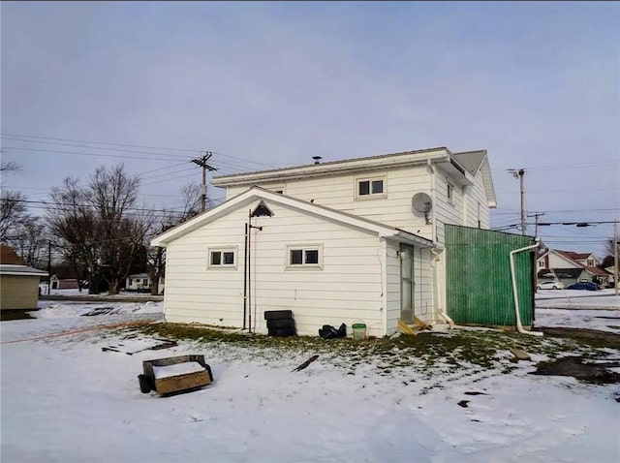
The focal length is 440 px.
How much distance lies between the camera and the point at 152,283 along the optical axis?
4688 centimetres

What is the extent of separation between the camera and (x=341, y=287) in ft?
36.0

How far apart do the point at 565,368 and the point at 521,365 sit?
2.31ft

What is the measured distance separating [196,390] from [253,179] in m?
10.1

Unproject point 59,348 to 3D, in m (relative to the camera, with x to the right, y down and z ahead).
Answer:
(-6.25, 2.91, 10.91)

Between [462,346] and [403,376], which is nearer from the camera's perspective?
[403,376]

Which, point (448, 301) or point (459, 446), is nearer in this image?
point (459, 446)

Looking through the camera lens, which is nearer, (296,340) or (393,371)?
(393,371)

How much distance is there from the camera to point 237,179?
649 inches

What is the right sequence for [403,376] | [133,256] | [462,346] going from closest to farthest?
[403,376] < [462,346] < [133,256]

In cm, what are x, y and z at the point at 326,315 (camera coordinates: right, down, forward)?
(43, 213, 1110)

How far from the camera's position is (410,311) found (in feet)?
39.4

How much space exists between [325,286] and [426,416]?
5.81m

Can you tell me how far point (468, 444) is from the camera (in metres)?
4.70

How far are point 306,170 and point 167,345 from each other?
24.0ft

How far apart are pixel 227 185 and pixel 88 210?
36.2 metres

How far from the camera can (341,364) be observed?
815cm

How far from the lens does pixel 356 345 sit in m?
9.63

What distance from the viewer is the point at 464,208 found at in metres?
15.9

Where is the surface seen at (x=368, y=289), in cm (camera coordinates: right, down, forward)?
(142, 140, 1062)

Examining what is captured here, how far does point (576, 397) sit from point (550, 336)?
609 cm

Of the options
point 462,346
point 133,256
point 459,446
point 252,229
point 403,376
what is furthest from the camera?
point 133,256

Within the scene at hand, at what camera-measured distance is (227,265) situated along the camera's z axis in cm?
1277
